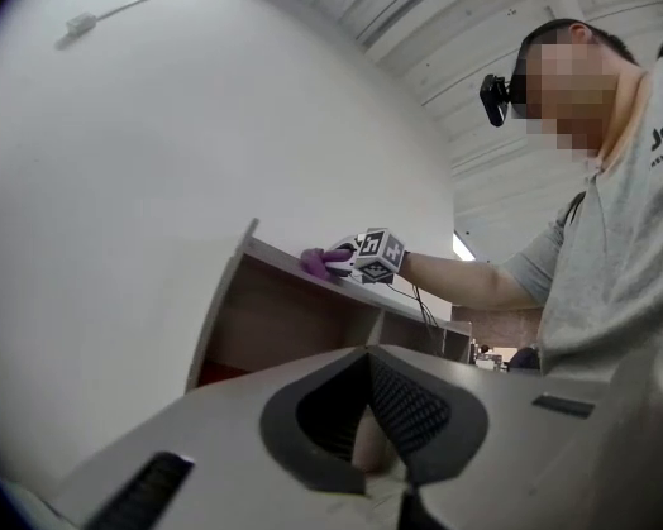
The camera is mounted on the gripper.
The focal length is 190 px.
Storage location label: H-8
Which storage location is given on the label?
H-8
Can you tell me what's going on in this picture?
A person in a grey shirt with a device strapped to their head reaches toward a shelf against a white wall, seen from behind a dark gripper.
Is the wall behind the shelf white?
Yes, it is
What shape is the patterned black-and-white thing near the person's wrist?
Roughly a cube with angled faces
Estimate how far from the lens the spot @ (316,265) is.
Roughly 44 cm.
